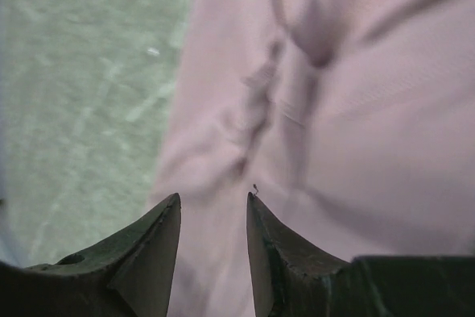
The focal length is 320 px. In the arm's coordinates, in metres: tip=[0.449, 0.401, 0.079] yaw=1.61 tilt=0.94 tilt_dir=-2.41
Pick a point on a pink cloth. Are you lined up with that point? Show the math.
Pink cloth: at (325, 92)
Going straight down, the gripper lands at: (276, 178)
Offset right in the picture ≈ 0.028 m
Offset up in the picture ≈ 0.050 m
Picture right, in the arm's axes = (cos(yaw), sin(yaw)) = (cos(1.61), sin(1.61)) = (-0.039, 0.999)
Picture up, in the arm's axes = (-sin(yaw), cos(yaw)) = (-0.999, -0.039)
Move = offset right × picture right + offset up × picture up = 0.028 × (-0.039, 0.999) + 0.050 × (-0.999, -0.039) = (-0.051, 0.026) m
Target = tip + move = (0.449, 0.401) + (-0.051, 0.026) = (0.398, 0.427) m
Length of the move = √((-0.051)² + 0.026²) = 0.057 m
Lined up (within 0.02 m)? 0.057 ≥ 0.02, so no
